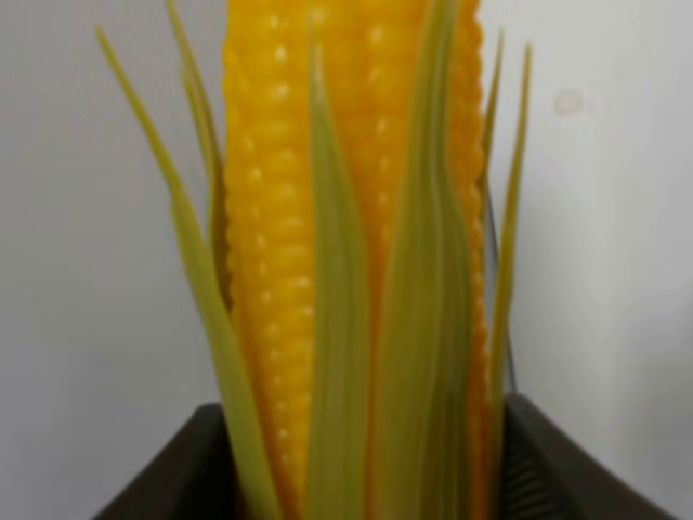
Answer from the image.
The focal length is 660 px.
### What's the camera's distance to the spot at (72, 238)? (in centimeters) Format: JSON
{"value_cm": 24.4}

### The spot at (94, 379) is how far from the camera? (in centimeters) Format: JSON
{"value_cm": 24.8}

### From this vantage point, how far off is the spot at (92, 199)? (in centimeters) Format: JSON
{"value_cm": 24.5}

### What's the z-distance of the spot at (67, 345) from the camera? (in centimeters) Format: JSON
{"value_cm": 24.5}

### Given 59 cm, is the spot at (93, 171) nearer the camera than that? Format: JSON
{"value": true}

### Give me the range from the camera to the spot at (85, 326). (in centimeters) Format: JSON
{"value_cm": 24.6}

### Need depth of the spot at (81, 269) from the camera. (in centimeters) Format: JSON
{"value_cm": 24.5}

